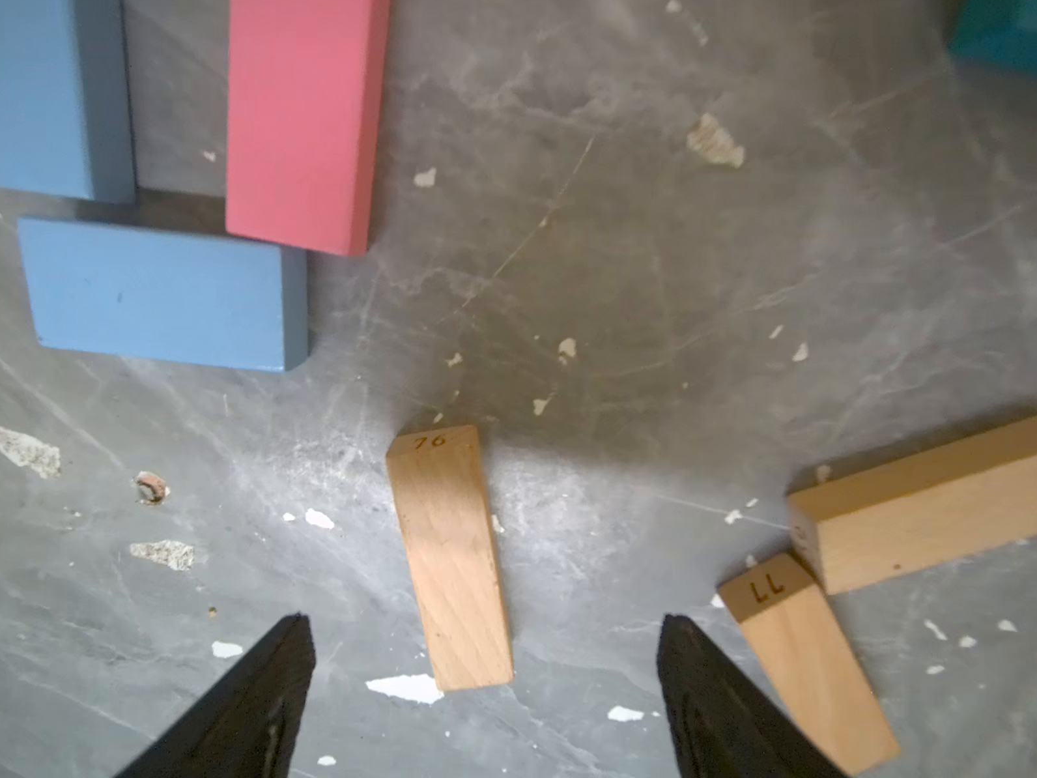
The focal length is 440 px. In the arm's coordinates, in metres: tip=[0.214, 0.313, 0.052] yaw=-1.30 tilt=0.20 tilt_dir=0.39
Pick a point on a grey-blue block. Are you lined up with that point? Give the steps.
Grey-blue block: pixel (30, 57)
Where the gripper would land: (481, 553)
Gap right in the picture ≈ -0.095 m
Gap up in the picture ≈ 0.111 m
Picture right, in the arm's axes = (cos(yaw), sin(yaw)) = (cos(-1.30), sin(-1.30)) = (0.267, -0.964)
Picture up, in the arm's axes = (-sin(yaw), cos(yaw)) = (0.964, 0.267)
Move = gap right × picture right + gap up × picture up = -0.095 × (0.267, -0.964) + 0.111 × (0.964, 0.267) = (0.082, 0.121) m
Goal = tip + move = (0.214, 0.313) + (0.082, 0.121) = (0.296, 0.434) m
Distance to move = √(0.082² + 0.121²) = 0.146 m
Lined up (within 0.02 m)? 0.146 ≥ 0.02, so no
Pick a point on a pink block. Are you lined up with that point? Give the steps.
Pink block: pixel (304, 43)
Where the gripper would land: (481, 553)
Gap right in the picture ≈ -0.038 m
Gap up in the picture ≈ 0.114 m
Picture right, in the arm's axes = (cos(yaw), sin(yaw)) = (cos(-1.30), sin(-1.30)) = (0.267, -0.964)
Picture up, in the arm's axes = (-sin(yaw), cos(yaw)) = (0.964, 0.267)
Move = gap right × picture right + gap up × picture up = -0.038 × (0.267, -0.964) + 0.114 × (0.964, 0.267) = (0.100, 0.067) m
Goal = tip + move = (0.214, 0.313) + (0.100, 0.067) = (0.314, 0.380) m
Distance to move = √(0.100² + 0.067²) = 0.120 m
Lined up (within 0.02 m)? 0.120 ≥ 0.02, so no
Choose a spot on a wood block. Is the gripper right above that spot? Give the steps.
Wood block: pixel (434, 459)
Where the gripper would land: (481, 553)
Gap right in the picture ≈ -0.012 m
Gap up in the picture ≈ 0.026 m
Picture right, in the arm's axes = (cos(yaw), sin(yaw)) = (cos(-1.30), sin(-1.30)) = (0.267, -0.964)
Picture up, in the arm's axes = (-sin(yaw), cos(yaw)) = (0.964, 0.267)
Move = gap right × picture right + gap up × picture up = -0.012 × (0.267, -0.964) + 0.026 × (0.964, 0.267) = (0.022, 0.019) m
Goal = tip + move = (0.214, 0.313) + (0.022, 0.019) = (0.236, 0.332) m
Distance to move = √(0.022² + 0.019²) = 0.029 m
Lined up (within 0.02 m)? 0.029 ≥ 0.02, so no
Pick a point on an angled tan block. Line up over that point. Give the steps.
Angled tan block: pixel (994, 489)
Where the gripper would land: (481, 553)
Gap right in the picture ≈ 0.138 m
Gap up in the picture ≈ 0.020 m
Picture right, in the arm's axes = (cos(yaw), sin(yaw)) = (cos(-1.30), sin(-1.30)) = (0.267, -0.964)
Picture up, in the arm's axes = (-sin(yaw), cos(yaw)) = (0.964, 0.267)
Move = gap right × picture right + gap up × picture up = 0.138 × (0.267, -0.964) + 0.020 × (0.964, 0.267) = (0.056, -0.128) m
Goal = tip + move = (0.214, 0.313) + (0.056, -0.128) = (0.270, 0.185) m
Distance to move = √(0.056² + (-0.128)²) = 0.140 m
Lined up already (within 0.02 m)? 0.140 ≥ 0.02, so no
